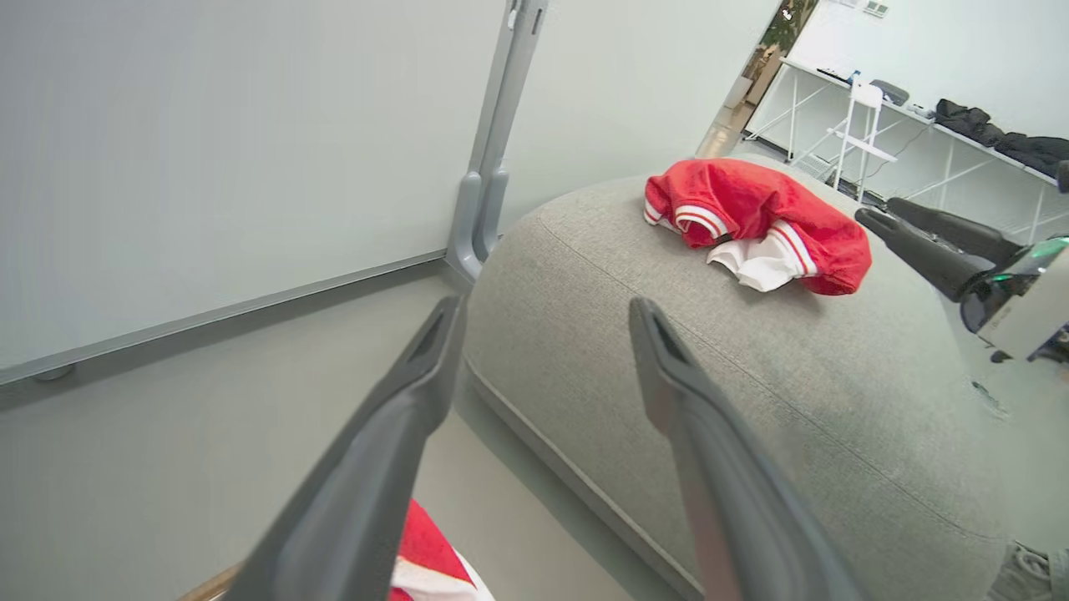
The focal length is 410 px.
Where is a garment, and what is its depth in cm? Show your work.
Pixel: (751, 217)
Edges: (667, 169), (858, 287)
Apparent size = √((858 − 667)² + (287 − 169)²) = 225 px
Real size ≈ 21.7 cm
Depth = focal length × real size ÷ apparent size = 410 × 21.7 ÷ 225 = 39.5 cm
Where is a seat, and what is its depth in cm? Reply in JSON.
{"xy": [590, 390], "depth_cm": 41.3}
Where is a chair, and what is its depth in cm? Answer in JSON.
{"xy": [867, 96], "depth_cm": 258.0}
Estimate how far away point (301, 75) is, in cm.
42.2
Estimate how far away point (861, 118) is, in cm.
301.7
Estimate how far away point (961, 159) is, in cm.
272.0
